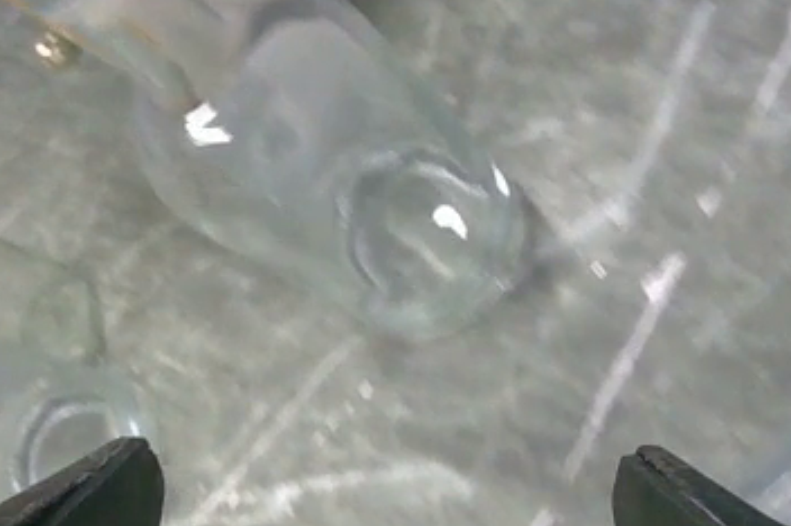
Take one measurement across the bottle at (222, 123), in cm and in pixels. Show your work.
True size ~ 8.8 cm
Edges: (155, 190), (343, 3)
Size in pixels = sqrt((343 - 155)**2 + (190 - 3)**2) = 265 px
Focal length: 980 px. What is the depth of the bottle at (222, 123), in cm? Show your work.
Depth = focal length * true size / size in pixels = 980 * 8.8 / 265 = 32.5 cm
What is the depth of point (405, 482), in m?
0.41
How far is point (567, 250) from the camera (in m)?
0.41
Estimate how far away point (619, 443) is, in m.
0.38
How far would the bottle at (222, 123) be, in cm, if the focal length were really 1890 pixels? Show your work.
Depth = focal length * true size / size in pixels = 1890 * 8.8 / 265 = 62.8 cm
